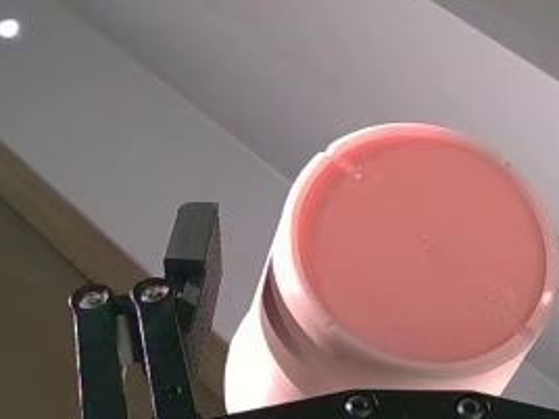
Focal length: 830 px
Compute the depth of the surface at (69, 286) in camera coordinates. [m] 1.29 m
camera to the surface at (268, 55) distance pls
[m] 1.01 m
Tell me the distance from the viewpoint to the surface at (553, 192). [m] 0.78 m
